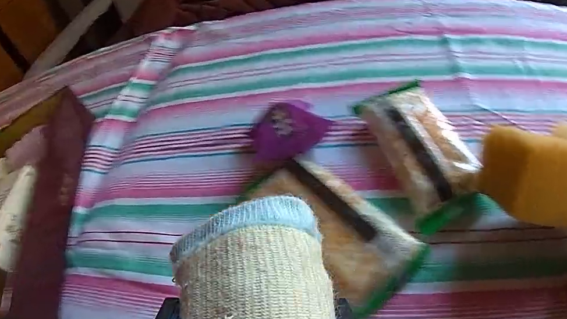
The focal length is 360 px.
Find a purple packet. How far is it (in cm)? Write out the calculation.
Location: (288, 128)
Edge pixels: (262, 114), (305, 153)
Size in pixels = sqrt((305 - 262)**2 + (153 - 114)**2) = 58 px
Actual size ~ 4.0 cm
Distance = focal length * actual size / size in pixels = 360 * 4.0 / 58 = 24.8 cm
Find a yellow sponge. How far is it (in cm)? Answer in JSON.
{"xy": [547, 177], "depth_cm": 12.4}
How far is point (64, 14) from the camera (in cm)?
126.7
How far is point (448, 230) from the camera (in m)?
0.19
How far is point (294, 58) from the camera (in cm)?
32.2
